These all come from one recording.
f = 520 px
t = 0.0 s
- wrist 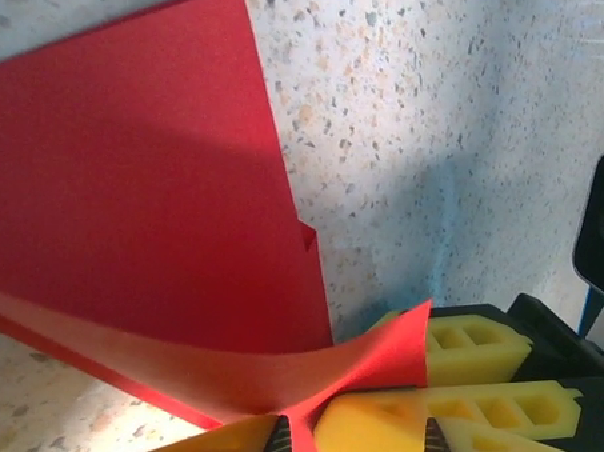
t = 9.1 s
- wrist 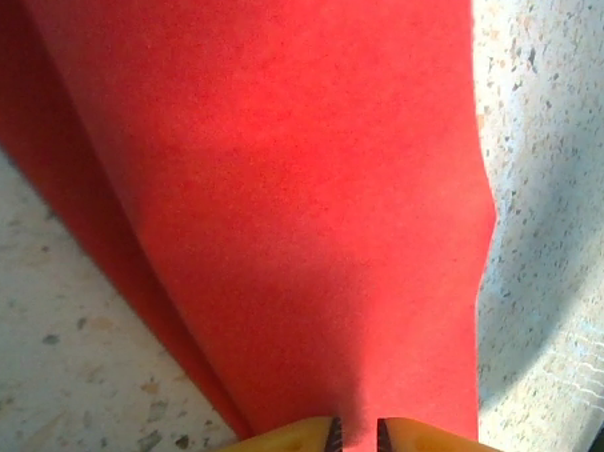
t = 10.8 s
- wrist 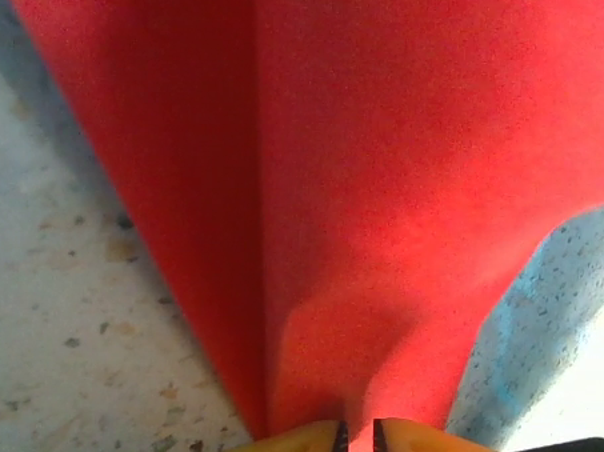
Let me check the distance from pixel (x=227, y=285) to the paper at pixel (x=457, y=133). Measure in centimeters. 4.2
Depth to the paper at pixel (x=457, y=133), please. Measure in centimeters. 7.8
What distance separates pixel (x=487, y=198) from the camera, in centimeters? 9.0
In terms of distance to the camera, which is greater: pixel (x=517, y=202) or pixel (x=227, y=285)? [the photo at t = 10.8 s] pixel (x=517, y=202)
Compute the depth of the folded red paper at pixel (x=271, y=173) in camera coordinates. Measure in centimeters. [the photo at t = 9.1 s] 7.0
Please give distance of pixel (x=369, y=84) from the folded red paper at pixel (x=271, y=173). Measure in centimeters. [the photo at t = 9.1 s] 2.2
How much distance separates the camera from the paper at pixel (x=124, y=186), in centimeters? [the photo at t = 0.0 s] 8.8
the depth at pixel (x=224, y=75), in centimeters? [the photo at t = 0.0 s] 9.9
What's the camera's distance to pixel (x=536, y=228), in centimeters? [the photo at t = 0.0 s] 30.2
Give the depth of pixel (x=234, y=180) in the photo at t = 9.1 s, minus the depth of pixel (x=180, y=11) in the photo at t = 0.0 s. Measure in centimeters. -2.3
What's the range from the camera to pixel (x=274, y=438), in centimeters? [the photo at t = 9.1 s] 7.9
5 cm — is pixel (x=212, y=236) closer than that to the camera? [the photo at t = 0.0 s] no
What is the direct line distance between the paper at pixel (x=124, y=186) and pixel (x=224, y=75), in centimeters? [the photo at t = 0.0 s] 2.8
